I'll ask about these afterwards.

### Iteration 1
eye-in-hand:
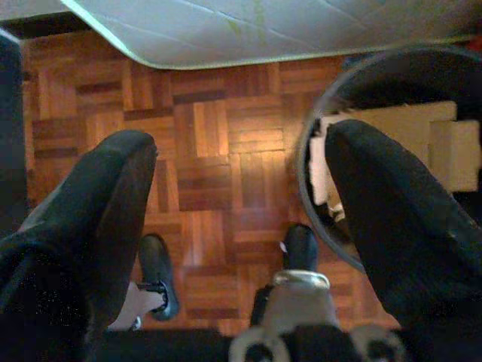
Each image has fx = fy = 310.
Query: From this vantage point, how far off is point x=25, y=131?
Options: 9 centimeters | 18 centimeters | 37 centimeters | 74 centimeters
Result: 74 centimeters
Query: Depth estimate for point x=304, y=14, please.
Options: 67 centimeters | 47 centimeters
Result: 47 centimeters

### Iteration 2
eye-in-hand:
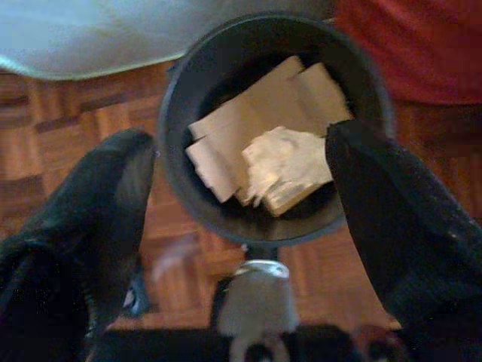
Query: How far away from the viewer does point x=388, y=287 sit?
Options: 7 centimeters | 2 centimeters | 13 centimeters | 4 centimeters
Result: 7 centimeters

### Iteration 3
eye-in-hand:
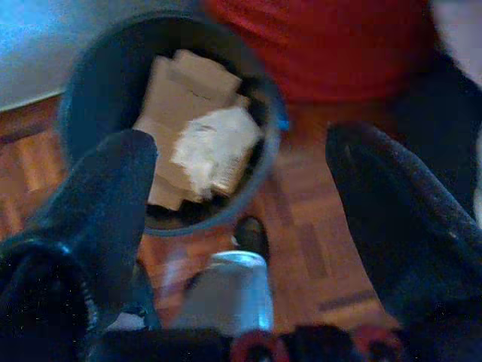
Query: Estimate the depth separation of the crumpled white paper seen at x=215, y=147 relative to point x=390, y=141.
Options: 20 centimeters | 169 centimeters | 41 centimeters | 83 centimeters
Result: 41 centimeters
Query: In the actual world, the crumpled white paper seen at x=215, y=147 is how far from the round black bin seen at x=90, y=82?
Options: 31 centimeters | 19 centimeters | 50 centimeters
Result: 19 centimeters
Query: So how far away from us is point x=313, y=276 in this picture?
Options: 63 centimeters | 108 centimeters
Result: 63 centimeters
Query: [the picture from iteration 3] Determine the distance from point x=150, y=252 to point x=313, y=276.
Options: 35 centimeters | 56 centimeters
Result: 35 centimeters
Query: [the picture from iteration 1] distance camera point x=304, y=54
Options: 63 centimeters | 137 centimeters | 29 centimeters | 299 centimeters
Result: 63 centimeters
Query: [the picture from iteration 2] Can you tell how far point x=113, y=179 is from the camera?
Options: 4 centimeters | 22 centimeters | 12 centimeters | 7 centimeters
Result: 7 centimeters
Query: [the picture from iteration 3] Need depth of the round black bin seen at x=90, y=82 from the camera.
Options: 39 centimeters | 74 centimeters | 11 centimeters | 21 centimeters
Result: 39 centimeters
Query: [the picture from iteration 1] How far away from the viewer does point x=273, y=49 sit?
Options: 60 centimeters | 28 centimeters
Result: 60 centimeters
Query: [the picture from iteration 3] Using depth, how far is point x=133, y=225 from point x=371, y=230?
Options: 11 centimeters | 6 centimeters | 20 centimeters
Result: 6 centimeters
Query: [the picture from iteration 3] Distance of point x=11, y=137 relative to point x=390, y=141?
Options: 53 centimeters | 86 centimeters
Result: 86 centimeters
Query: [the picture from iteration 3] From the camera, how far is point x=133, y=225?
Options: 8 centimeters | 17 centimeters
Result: 8 centimeters
